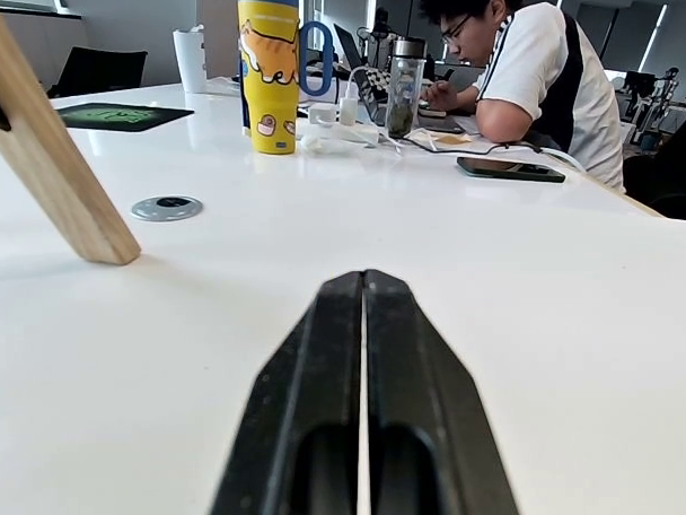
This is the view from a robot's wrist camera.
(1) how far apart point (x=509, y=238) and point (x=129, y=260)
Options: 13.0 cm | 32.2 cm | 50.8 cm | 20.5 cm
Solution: 32.2 cm
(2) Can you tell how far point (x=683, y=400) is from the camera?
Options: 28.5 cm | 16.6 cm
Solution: 16.6 cm
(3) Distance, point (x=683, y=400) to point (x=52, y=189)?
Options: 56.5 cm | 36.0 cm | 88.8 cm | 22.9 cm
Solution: 36.0 cm
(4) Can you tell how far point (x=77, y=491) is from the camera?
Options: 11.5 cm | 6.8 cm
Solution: 11.5 cm
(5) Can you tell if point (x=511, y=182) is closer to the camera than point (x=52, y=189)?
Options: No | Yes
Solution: No
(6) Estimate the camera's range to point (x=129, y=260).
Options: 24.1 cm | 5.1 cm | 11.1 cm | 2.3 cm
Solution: 24.1 cm
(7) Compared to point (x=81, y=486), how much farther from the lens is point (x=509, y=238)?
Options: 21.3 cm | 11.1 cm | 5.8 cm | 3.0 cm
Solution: 21.3 cm
